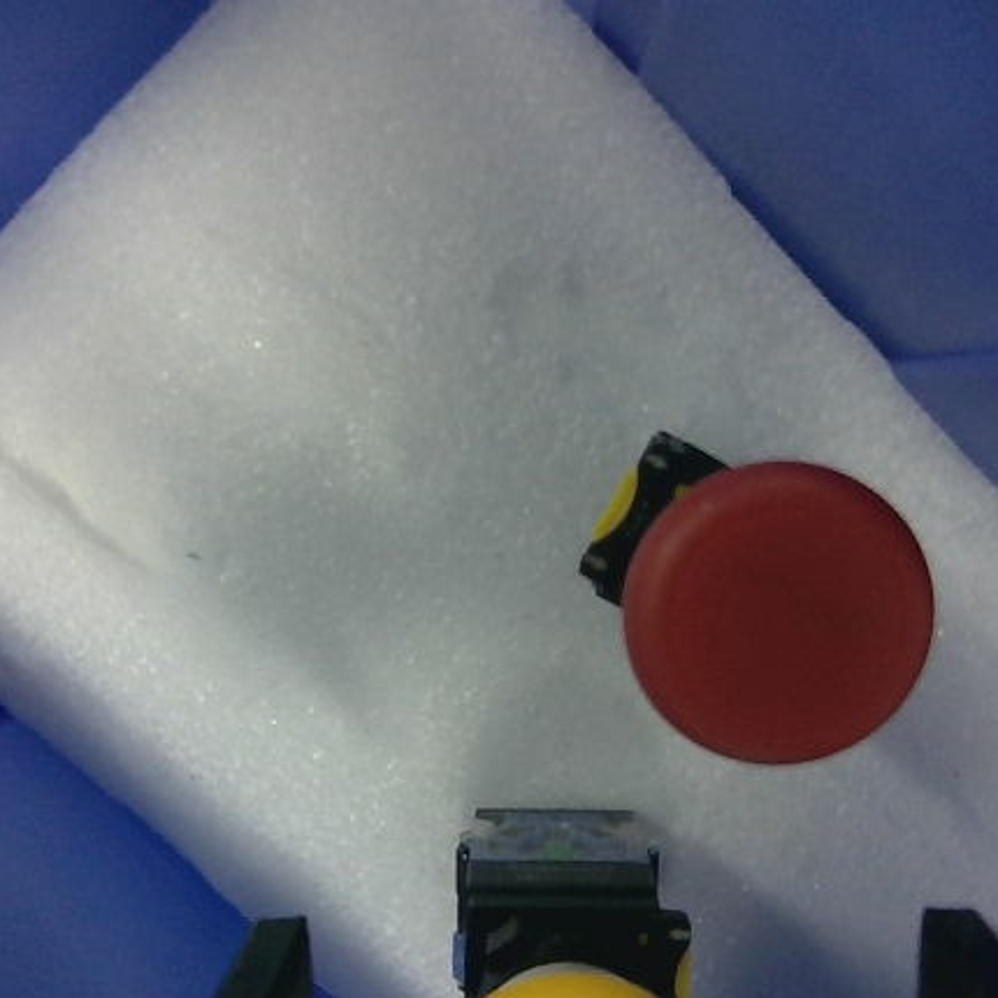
To line the gripper up with the red button at pixel <778, 602>, it should move 18mm to the right and 56mm up.
Seen from the camera, the red button at pixel <778, 602> lies at a depth of 129mm.
